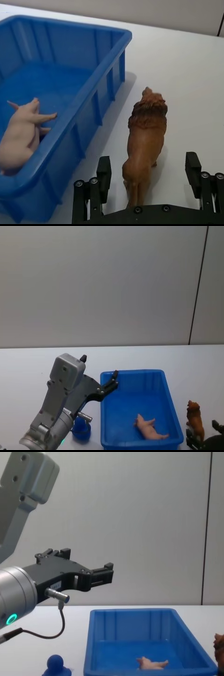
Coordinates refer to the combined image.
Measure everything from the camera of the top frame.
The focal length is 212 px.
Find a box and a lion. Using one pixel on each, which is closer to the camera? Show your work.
Box: at (100, 93), depth ≈ 22.6 cm
Lion: at (145, 134), depth ≈ 17.0 cm
Depths: 17.0 < 22.6
Closer: lion
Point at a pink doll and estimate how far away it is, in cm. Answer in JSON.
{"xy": [16, 139], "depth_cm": 18.3}
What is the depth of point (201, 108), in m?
0.29
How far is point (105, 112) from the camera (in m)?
0.26
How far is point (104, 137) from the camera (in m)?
0.23
